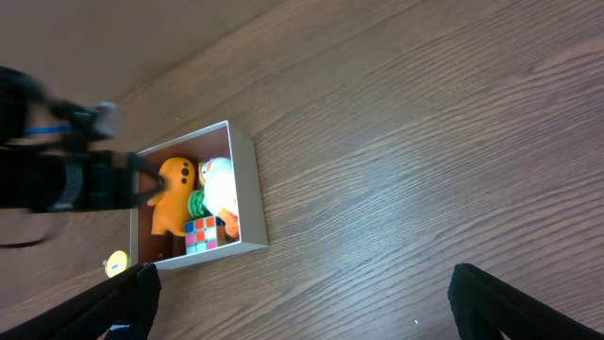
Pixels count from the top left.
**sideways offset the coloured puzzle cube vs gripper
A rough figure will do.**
Maybe 6 inches to the left.

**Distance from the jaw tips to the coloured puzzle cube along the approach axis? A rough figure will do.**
13 inches forward.

